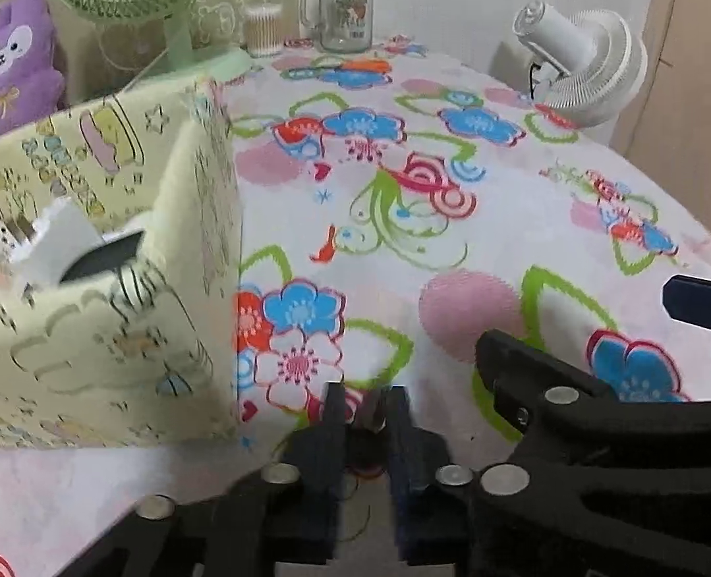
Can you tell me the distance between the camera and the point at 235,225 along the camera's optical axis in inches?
8.36

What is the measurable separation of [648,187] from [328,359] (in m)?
0.330

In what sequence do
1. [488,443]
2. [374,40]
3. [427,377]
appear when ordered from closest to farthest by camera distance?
1. [488,443]
2. [427,377]
3. [374,40]

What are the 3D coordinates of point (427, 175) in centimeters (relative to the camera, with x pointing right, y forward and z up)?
(5.2, 28.2, 8.2)

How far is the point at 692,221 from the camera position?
0.265m

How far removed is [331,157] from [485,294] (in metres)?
0.164

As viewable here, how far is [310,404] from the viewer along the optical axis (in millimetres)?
168

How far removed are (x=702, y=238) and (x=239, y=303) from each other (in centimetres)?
36.4

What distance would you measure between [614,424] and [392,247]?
7.21 inches

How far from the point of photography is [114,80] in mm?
481

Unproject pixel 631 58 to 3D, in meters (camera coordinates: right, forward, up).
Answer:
(0.507, 0.527, 0.425)

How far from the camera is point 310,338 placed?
0.190 meters

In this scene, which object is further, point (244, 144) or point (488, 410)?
point (244, 144)

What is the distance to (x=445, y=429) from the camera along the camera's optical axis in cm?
16.0

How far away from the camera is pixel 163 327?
3.75 inches

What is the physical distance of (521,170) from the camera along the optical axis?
29.3cm

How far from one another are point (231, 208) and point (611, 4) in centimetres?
117.1

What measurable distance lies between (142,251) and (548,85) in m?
0.833

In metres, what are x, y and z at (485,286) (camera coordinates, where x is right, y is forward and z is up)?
(0.071, 0.213, 0.001)

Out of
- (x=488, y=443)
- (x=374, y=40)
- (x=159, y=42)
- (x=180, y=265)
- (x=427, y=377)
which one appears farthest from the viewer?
(x=374, y=40)

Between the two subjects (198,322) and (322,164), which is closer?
(198,322)

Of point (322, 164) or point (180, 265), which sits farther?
point (322, 164)

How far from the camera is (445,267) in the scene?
22.1 cm
